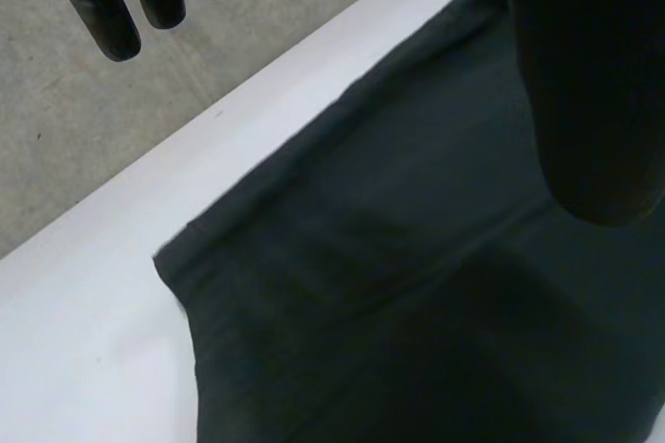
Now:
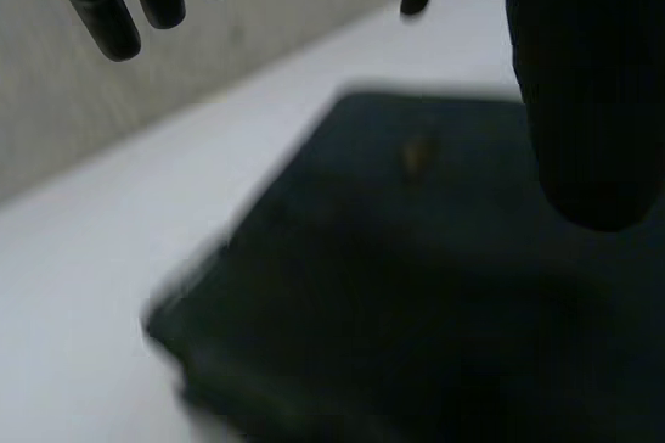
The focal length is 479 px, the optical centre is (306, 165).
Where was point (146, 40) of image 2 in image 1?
[214, 7]
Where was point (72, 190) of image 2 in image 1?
[172, 155]
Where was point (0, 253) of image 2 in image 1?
[125, 215]
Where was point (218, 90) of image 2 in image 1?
[285, 48]
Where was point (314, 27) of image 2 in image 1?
out of view
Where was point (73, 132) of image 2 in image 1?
[161, 104]
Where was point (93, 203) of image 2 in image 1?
[198, 161]
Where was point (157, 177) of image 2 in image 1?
[254, 128]
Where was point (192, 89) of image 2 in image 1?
[262, 49]
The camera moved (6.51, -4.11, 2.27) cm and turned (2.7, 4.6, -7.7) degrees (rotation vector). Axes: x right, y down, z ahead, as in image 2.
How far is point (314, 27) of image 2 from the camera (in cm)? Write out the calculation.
Same point in image 1: out of view, so can't triangulate
Estimated depth ≈ 79.0 cm
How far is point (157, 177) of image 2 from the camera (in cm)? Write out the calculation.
Same point in image 1: (254, 128)
Lens distortion: small
With the camera's turn undone = (254, 128) rotated by (-2.7, -4.6, 7.7) degrees = (219, 141)
Parallax in x = 219 - 157 = 62 px
Pixels from centre = 219 - 306 = -87 px
Depth = (focal length · move right - pixels from centre · move ahead) / parallax = (479 · 6.51 - (-87) · 2.27) / 62 = (3118.29 - (-197.49)) / 62 = 3315.78 / 62 = 53.5 cm
